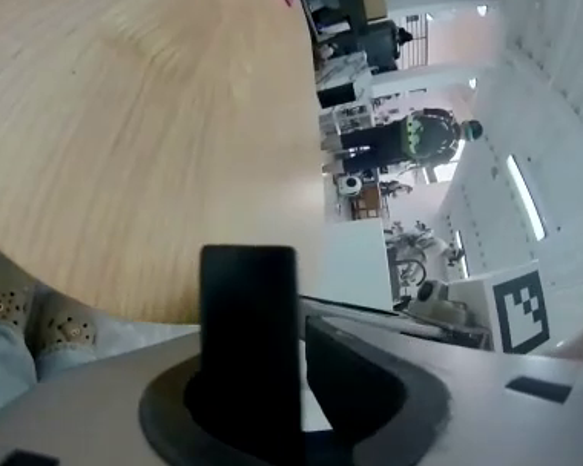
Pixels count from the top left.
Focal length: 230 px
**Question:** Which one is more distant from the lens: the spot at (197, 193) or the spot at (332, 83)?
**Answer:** Farther: the spot at (332, 83)

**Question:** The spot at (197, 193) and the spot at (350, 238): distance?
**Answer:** My estimate is 96.2cm.

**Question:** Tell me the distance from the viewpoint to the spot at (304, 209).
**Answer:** 30.7cm or so.

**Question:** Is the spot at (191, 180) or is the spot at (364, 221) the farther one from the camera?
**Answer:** The more distant is the spot at (364, 221).

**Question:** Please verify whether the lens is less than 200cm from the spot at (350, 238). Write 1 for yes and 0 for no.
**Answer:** 1

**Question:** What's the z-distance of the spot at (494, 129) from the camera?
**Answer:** The depth is 280.4cm.

